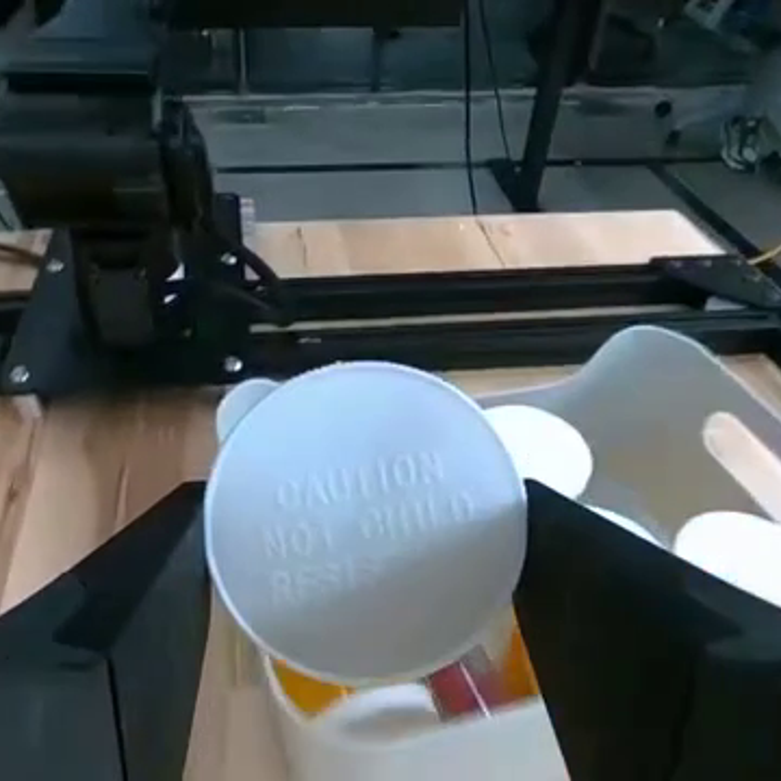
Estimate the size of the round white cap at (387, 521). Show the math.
Real size ≈ 4.2 cm
Edge pixels: (208, 530), (524, 515)
Apparent size = √((524 - 208)² + (530 - 515)²) = 316 px
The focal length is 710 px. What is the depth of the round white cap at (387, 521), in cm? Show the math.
Distance = focal length · real size / apparent size = 710 · 4.2 / 316 = 9.4 cm
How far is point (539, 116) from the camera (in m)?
2.36
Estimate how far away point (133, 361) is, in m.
0.36
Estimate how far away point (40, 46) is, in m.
0.27
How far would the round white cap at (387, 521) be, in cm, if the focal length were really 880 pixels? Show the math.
Distance = focal length · real size / apparent size = 880 · 4.2 / 316 = 11.7 cm
